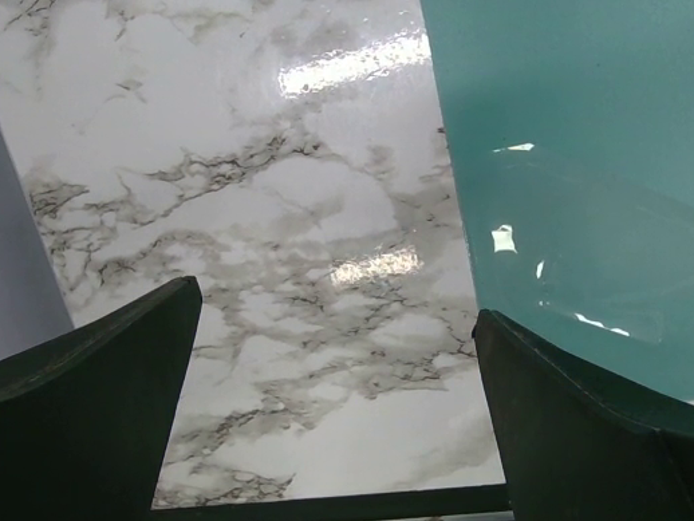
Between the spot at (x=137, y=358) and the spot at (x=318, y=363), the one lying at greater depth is the spot at (x=318, y=363).
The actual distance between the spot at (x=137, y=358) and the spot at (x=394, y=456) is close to 25 centimeters.
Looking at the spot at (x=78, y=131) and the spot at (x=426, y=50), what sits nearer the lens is the spot at (x=426, y=50).
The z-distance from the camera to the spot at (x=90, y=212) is 31 centimeters.
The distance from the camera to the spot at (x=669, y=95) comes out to 25 centimeters.
